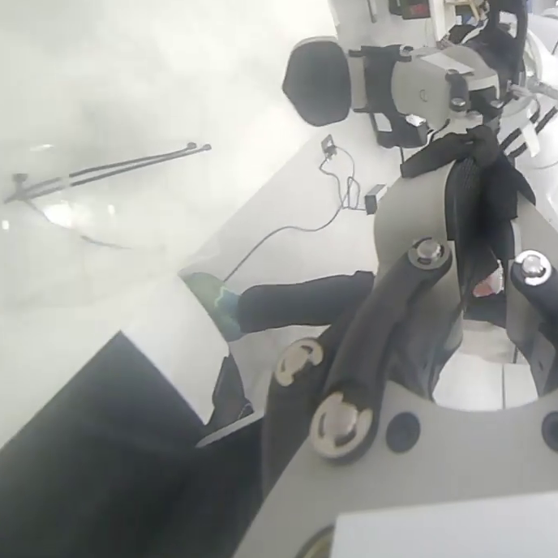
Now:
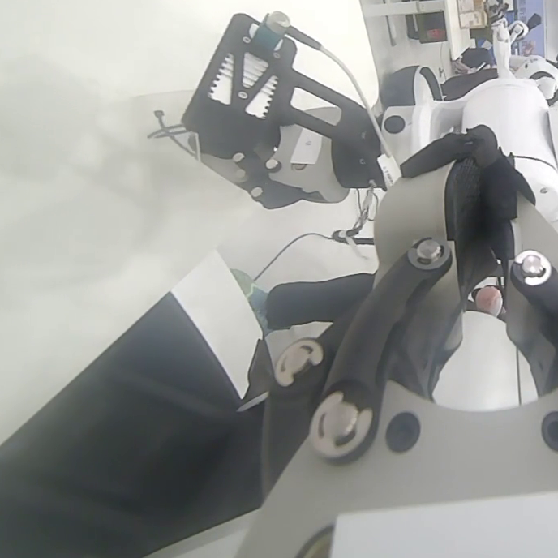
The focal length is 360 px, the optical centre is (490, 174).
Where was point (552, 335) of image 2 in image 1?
on the gripper
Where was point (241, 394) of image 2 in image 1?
[204, 422]
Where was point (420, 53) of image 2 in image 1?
[403, 30]
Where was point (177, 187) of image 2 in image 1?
[68, 262]
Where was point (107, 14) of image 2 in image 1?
out of view
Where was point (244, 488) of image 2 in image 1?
[207, 538]
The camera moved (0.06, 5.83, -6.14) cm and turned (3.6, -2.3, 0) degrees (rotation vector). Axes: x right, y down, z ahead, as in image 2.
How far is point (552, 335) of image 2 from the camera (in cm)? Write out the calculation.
Same point in image 1: it moves with the camera, so can't triangulate
Depth by eye ≈ 8.1 cm
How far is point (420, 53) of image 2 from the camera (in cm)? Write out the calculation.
Same point in image 1: (403, 30)
Lens distortion: small
Without the rotation = (403, 30) rotated by (-3.6, 2.3, 0) degrees = (420, 57)
Parallax in y = 57 - 53 = 4 px, too small to triangulate
Depth by eye ≈ 329.1 cm
